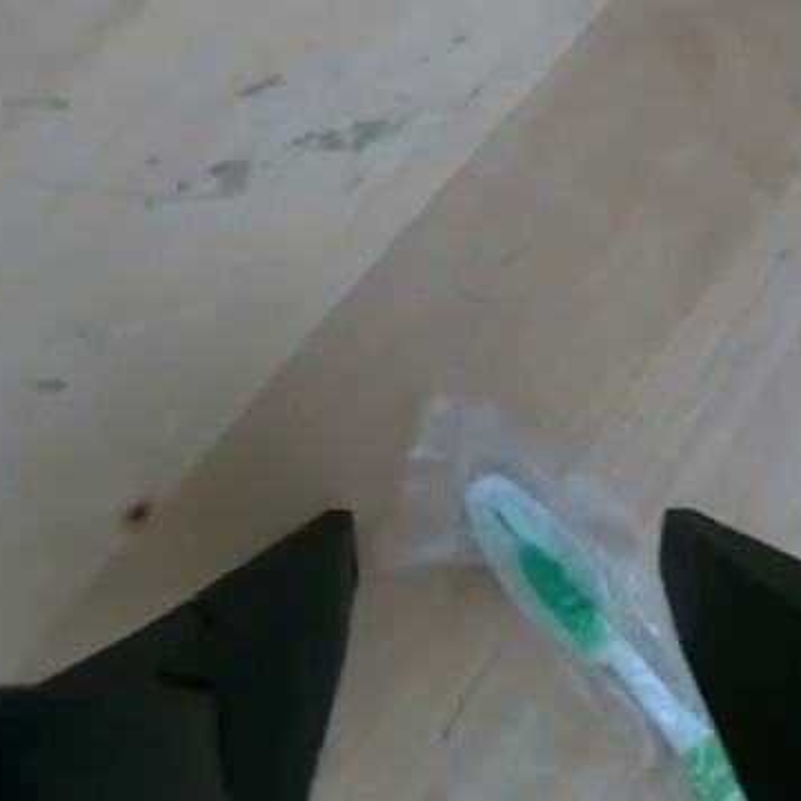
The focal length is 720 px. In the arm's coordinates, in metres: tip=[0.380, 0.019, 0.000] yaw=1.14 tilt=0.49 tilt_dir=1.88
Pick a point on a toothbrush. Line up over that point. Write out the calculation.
Toothbrush: at (521, 535)
Going straight down, the gripper lands at: (501, 533)
Offset right in the image ≈ 0.002 m
Offset up in the image ≈ 0.000 m
Image right, in the arm's axes = (cos(yaw), sin(yaw)) = (cos(1.14), sin(1.14)) = (0.418, 0.909)
Image up, in the arm's axes = (-sin(yaw), cos(yaw)) = (-0.909, 0.418)
Move = offset right × image right + offset up × image up = 0.002 × (0.418, 0.909) + 0.000 × (-0.909, 0.418) = (0.001, 0.002) m
Goal = tip + move = (0.380, 0.019) + (0.001, 0.002) = (0.381, 0.021) m
Length of the move = √(0.001² + 0.002²) = 0.002 m
Lined up to begin with (within 0.02 m)? 0.002 < 0.02, so yes
